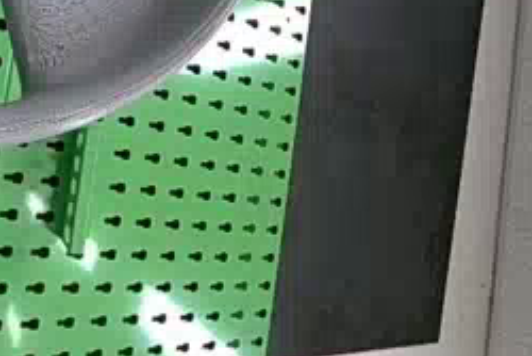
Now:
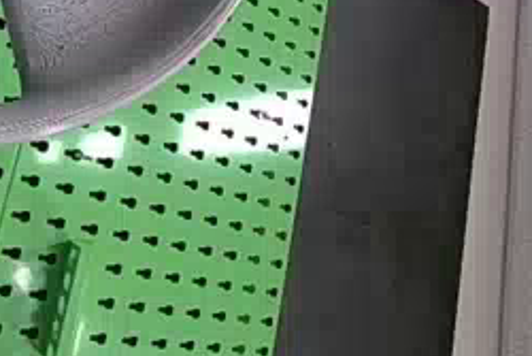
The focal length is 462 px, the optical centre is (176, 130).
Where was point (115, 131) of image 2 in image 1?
hidden
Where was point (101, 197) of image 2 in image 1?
hidden
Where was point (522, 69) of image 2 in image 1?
out of view
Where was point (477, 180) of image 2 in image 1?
[482, 65]
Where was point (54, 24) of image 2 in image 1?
moved
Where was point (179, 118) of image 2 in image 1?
hidden
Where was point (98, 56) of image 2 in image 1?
moved
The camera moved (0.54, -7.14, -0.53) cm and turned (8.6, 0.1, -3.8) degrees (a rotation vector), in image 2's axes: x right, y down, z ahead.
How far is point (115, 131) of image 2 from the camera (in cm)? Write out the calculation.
In image 1: hidden, so can't triangulate
Estimated depth: about 71.2 cm
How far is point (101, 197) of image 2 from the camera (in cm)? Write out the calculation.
In image 1: hidden, so can't triangulate
Estimated depth: about 69.5 cm
